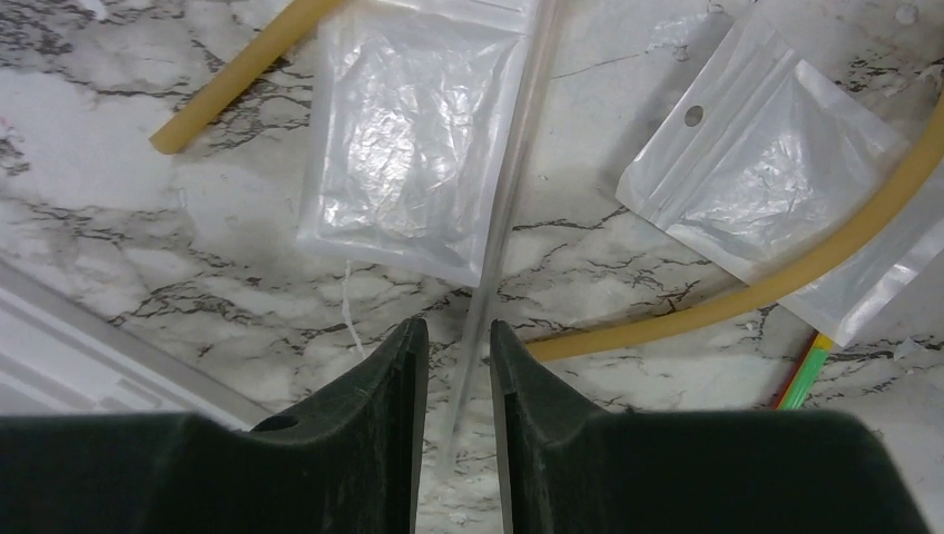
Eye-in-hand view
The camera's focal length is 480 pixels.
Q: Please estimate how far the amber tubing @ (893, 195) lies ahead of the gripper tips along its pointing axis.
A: 25 millimeters or so.
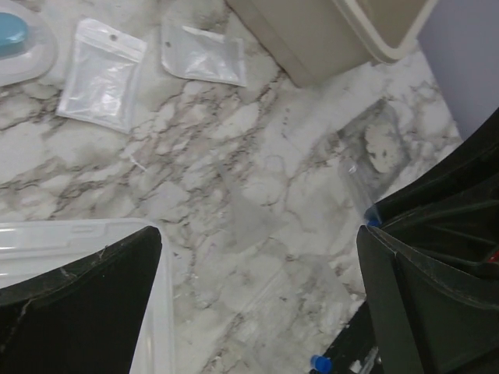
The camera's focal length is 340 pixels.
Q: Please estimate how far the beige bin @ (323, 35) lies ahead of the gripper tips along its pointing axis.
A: 266 millimeters or so.
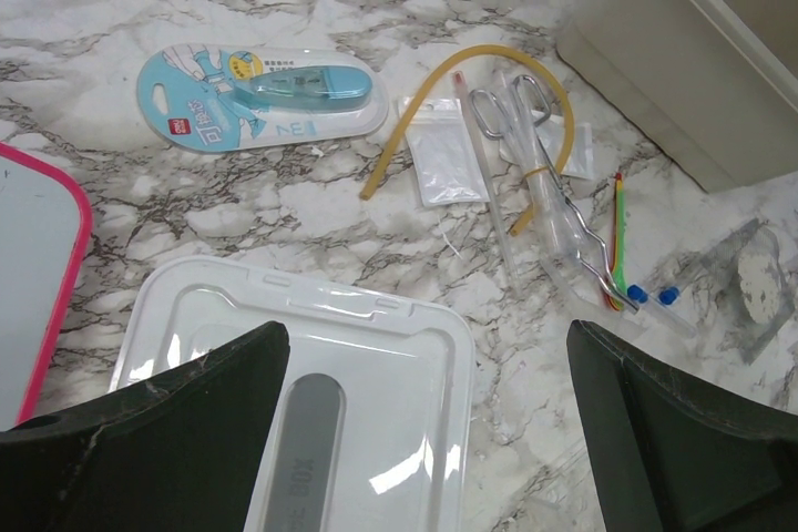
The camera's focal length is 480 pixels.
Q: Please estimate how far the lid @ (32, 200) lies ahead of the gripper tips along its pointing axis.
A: 91 millimeters or so.
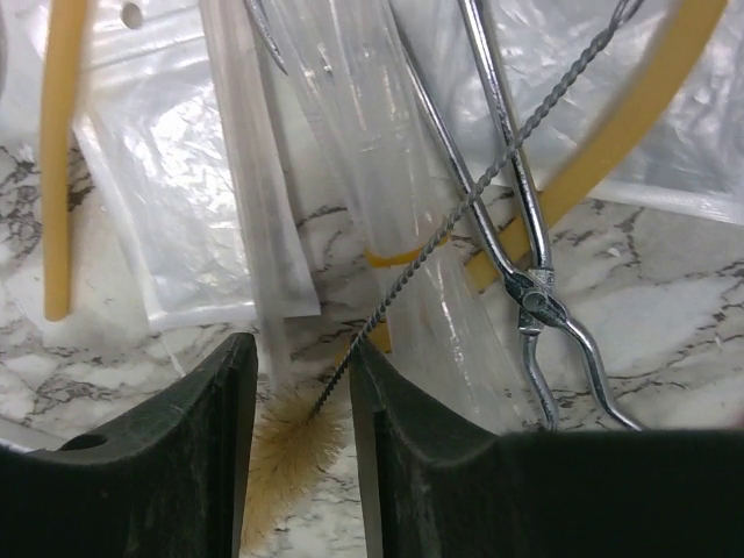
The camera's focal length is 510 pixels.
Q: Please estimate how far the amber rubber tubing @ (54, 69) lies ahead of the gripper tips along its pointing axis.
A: 52 millimeters or so.
